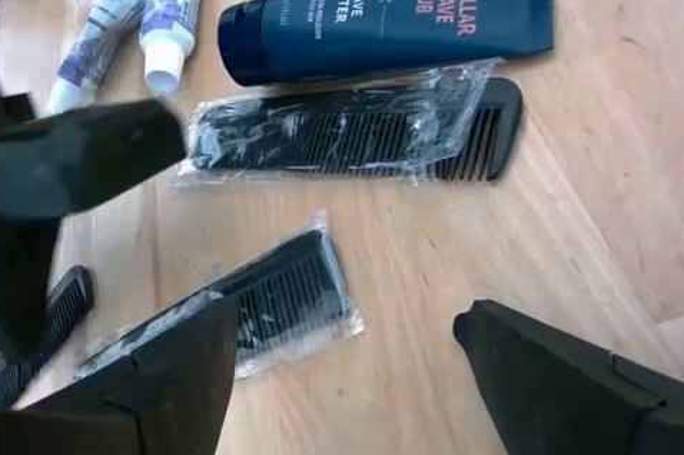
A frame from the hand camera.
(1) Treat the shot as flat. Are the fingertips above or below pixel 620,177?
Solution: In the shot, the fingertips are below pixel 620,177.
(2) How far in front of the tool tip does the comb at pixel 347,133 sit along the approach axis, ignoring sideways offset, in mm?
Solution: 56mm ahead.
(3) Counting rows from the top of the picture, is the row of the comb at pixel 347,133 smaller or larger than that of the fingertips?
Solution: The row number is smaller for the comb at pixel 347,133.
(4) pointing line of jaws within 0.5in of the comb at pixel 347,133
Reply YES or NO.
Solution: NO
